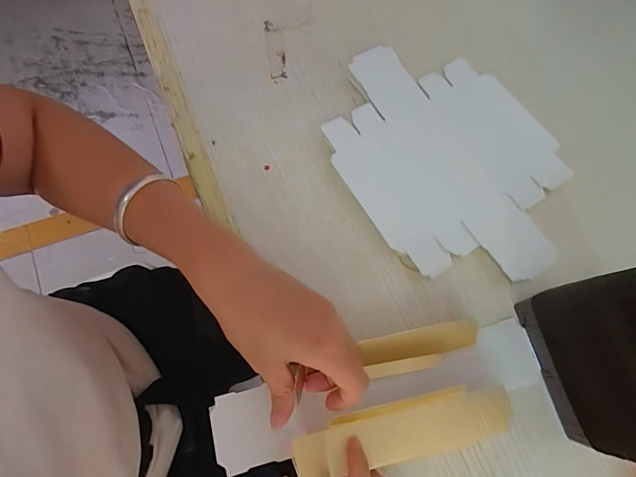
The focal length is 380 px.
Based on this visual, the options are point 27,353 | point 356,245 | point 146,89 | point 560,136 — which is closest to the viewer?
point 27,353

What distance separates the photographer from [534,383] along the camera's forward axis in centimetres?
29.9

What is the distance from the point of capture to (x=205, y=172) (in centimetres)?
33.0

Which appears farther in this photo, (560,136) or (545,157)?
(560,136)

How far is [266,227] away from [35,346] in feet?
0.564

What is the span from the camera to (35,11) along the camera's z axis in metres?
1.231

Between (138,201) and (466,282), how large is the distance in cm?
26.2

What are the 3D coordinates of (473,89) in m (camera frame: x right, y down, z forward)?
(0.150, -0.143, 0.367)

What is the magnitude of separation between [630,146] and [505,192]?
415 millimetres

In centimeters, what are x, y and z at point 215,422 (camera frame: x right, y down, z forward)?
(-7.2, 13.0, 27.0)

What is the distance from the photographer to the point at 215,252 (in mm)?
237

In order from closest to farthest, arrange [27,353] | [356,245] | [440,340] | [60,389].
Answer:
[27,353]
[60,389]
[440,340]
[356,245]

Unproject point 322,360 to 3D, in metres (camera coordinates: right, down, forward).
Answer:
(0.003, 0.075, 0.234)

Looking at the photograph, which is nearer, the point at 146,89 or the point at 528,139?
the point at 528,139

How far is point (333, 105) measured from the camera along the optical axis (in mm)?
364

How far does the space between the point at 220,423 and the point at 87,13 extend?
145.4 cm

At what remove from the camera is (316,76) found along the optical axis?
37.0cm

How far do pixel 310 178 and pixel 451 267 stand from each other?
0.469 ft

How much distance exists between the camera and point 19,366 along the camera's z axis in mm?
210

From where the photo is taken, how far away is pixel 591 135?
611 millimetres

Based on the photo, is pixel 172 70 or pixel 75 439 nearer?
pixel 75 439

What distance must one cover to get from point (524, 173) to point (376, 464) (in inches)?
10.68

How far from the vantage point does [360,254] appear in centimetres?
32.4
